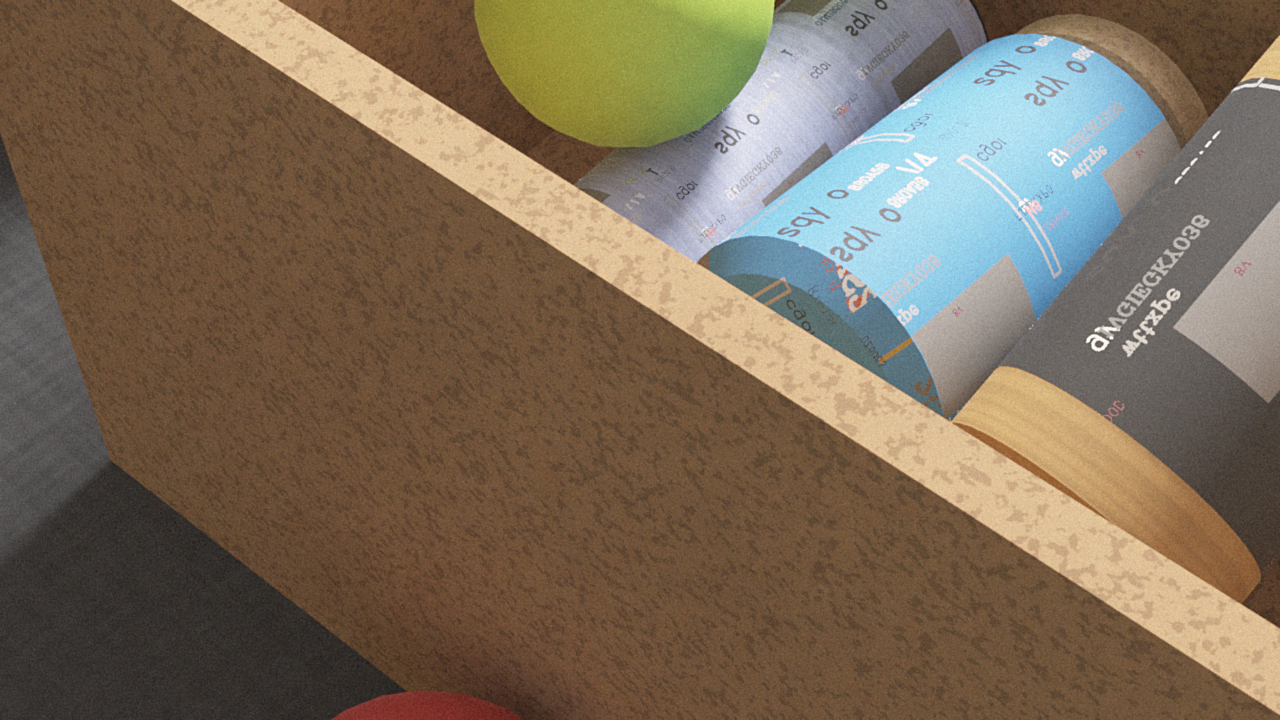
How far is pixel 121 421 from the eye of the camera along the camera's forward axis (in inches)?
24.14

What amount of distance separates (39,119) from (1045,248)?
225 mm

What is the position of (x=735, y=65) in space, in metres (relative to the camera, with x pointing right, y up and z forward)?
(0.022, 0.069, 0.541)

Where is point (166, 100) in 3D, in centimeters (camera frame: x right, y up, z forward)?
(-9.5, 5.2, 46.4)

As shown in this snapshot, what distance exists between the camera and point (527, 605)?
503 mm

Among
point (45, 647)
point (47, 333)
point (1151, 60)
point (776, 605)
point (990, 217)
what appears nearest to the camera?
point (776, 605)

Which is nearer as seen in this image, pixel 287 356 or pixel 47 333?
pixel 287 356

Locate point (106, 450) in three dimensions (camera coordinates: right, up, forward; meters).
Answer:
(-0.148, -0.025, 0.643)

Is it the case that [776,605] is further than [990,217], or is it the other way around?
[990,217]

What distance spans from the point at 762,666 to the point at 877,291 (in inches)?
3.34

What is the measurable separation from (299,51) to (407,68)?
0.209 m

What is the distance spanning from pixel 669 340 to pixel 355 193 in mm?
79

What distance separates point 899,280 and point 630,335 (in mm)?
103

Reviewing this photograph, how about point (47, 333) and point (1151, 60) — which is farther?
point (47, 333)

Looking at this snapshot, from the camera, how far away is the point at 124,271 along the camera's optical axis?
541 millimetres

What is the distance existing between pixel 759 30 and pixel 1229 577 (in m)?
0.178

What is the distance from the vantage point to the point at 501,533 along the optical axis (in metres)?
0.487

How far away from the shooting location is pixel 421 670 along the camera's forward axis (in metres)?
0.576

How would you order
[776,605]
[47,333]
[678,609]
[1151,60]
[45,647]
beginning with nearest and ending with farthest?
[776,605] → [678,609] → [1151,60] → [45,647] → [47,333]

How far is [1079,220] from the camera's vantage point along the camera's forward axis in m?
0.513

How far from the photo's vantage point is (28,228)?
0.695 meters

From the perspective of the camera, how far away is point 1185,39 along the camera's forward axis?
2.025 feet

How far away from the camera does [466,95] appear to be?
26.11 inches
